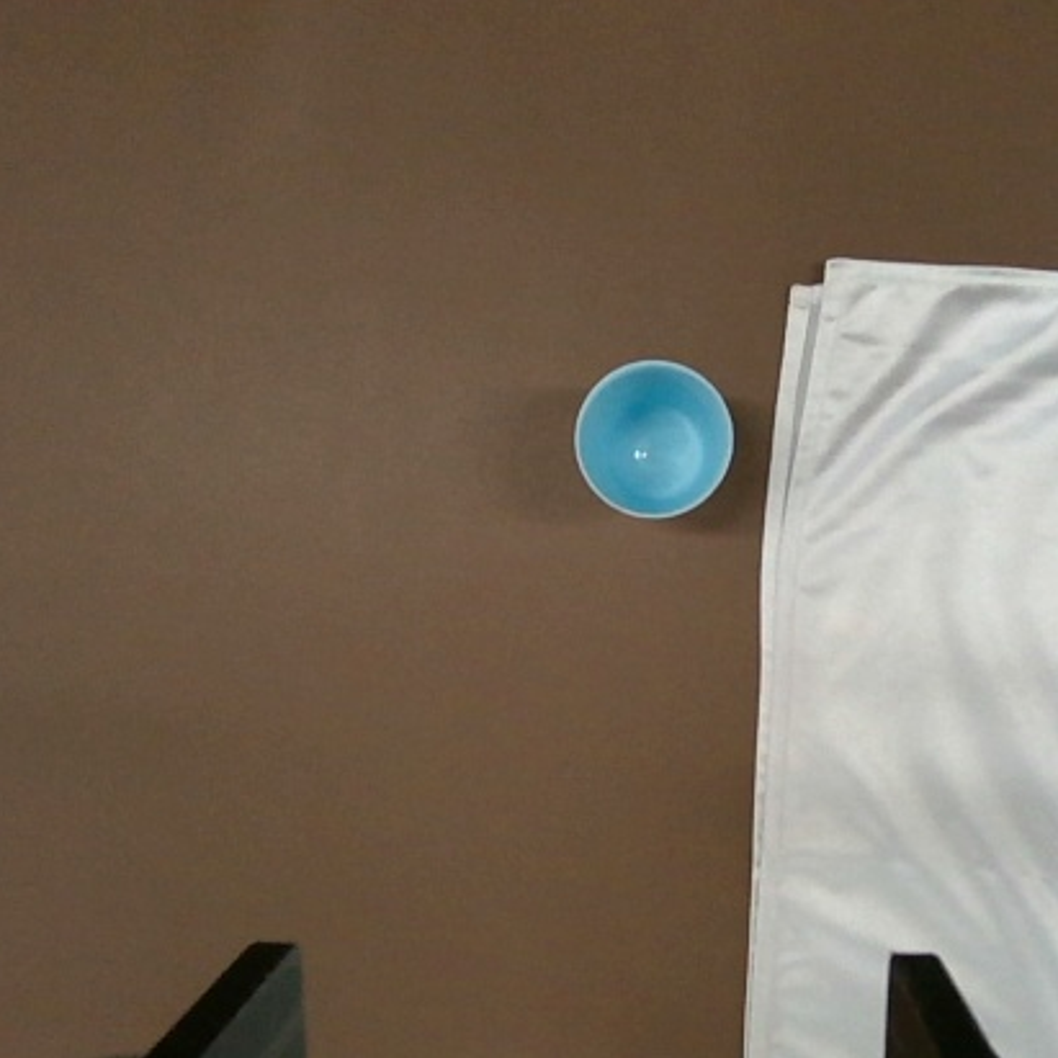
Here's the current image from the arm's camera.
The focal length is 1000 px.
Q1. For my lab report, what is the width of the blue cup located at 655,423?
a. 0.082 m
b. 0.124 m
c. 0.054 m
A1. a

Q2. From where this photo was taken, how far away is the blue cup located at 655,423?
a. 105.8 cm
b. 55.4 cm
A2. b

